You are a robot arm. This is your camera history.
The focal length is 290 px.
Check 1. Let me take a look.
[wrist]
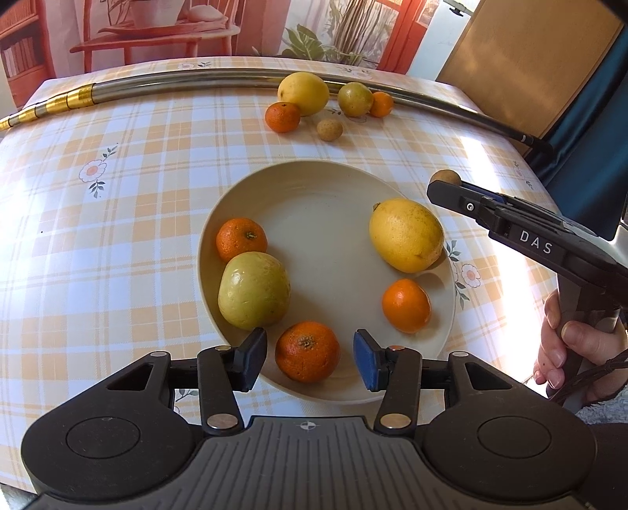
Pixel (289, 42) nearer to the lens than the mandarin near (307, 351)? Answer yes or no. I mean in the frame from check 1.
no
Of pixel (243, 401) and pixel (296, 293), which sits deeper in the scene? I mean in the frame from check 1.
pixel (296, 293)
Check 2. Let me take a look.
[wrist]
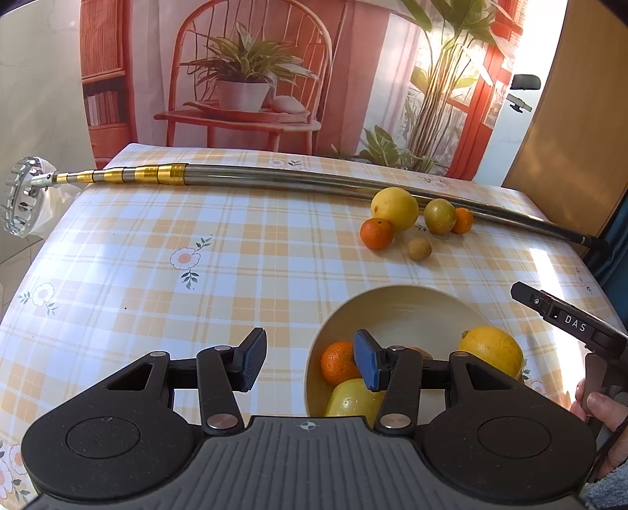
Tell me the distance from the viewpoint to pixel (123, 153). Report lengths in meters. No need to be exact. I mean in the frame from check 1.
about 0.24 m
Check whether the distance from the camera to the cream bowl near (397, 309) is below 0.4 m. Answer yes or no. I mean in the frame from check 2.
yes
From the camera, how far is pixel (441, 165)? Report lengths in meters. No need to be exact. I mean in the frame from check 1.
about 0.35 m
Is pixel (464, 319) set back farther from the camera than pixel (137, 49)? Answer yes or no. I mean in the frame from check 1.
no
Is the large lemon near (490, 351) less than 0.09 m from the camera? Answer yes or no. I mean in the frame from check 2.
no
